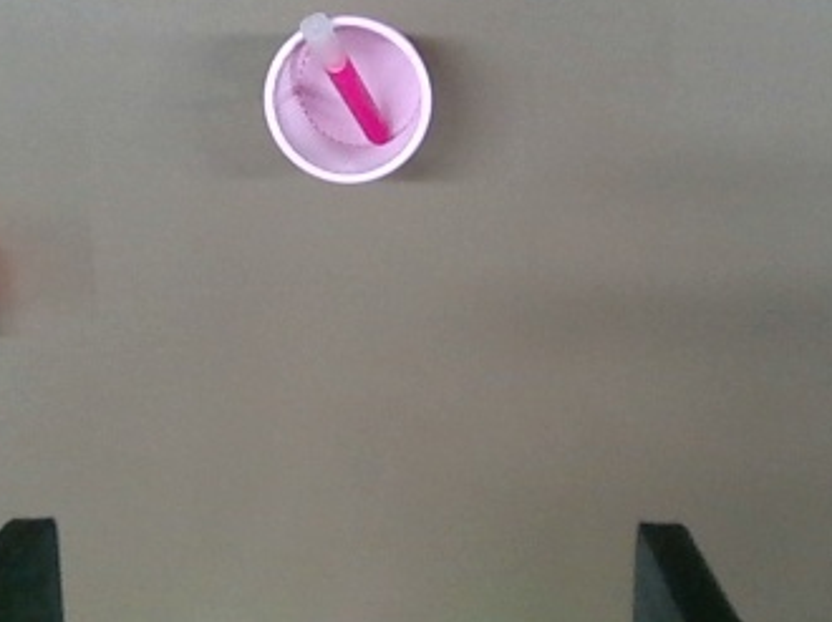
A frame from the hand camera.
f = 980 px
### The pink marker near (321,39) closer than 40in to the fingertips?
Yes

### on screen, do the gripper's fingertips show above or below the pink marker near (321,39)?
Below

